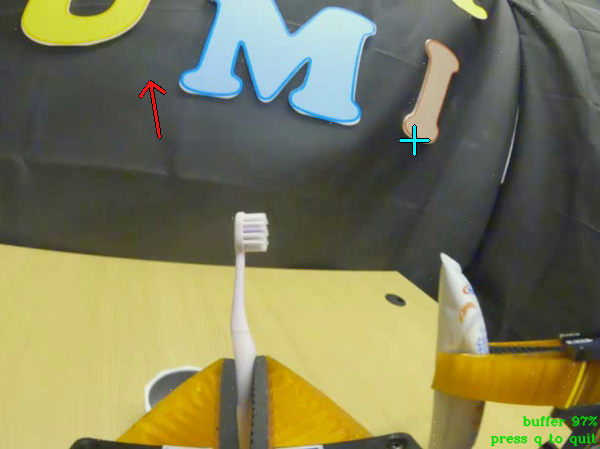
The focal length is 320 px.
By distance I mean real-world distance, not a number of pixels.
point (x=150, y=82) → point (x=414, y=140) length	642 millimetres
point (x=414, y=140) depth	759 millimetres
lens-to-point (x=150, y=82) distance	455 millimetres
